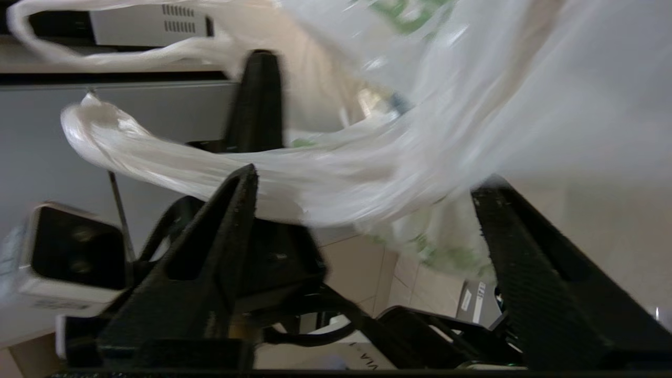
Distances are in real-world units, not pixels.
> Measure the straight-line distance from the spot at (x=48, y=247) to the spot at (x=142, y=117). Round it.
~77 centimeters
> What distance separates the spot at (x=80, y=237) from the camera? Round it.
~17 centimeters
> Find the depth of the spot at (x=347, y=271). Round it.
~156 centimeters
